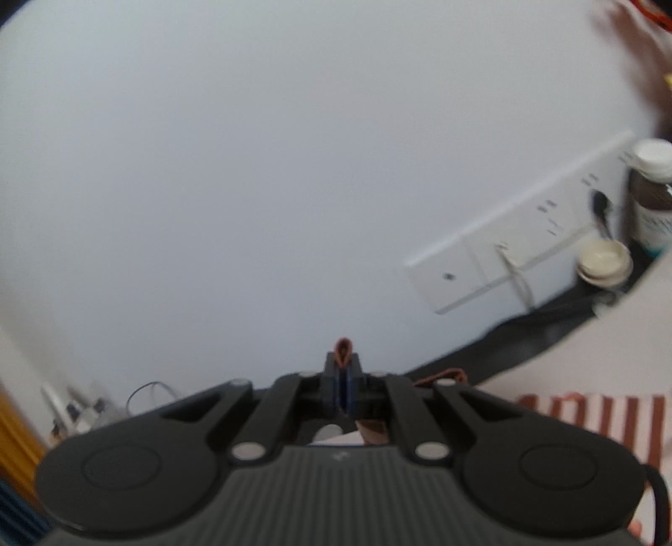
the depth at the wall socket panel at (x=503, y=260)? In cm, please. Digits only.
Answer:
40.2
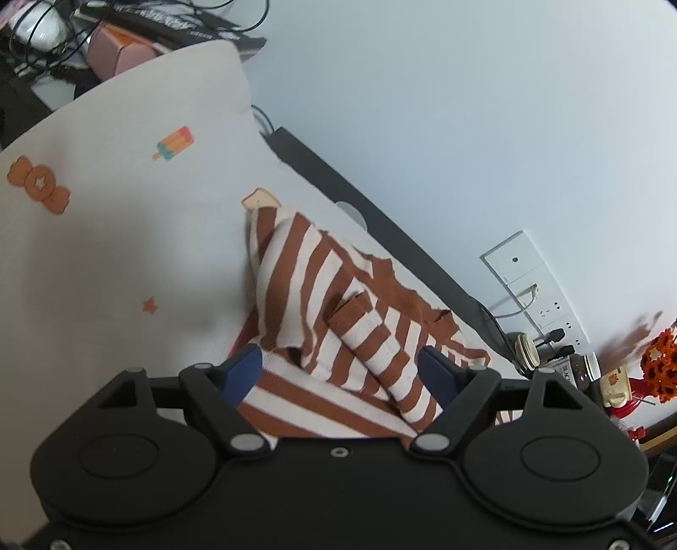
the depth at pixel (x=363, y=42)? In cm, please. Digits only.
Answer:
34.5
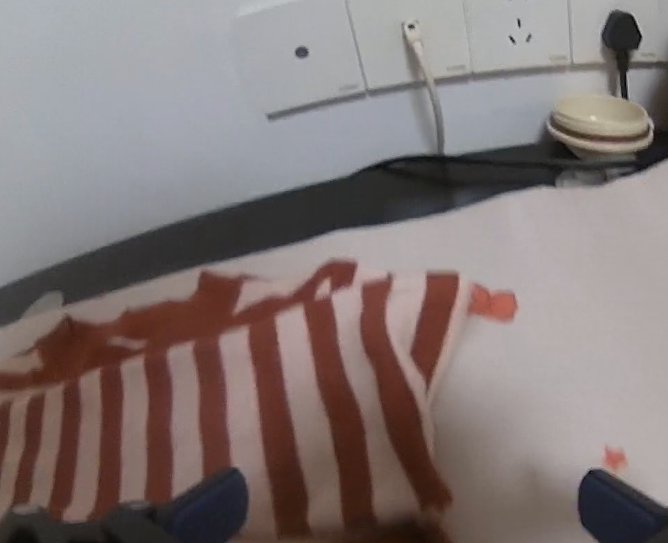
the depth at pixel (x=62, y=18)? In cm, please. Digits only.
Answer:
35.5
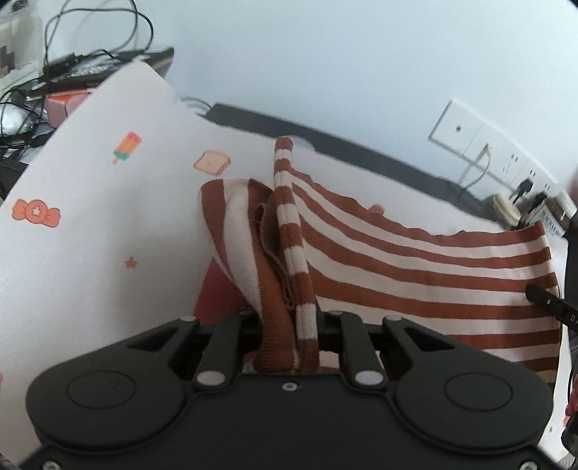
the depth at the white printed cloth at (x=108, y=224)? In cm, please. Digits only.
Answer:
22.1
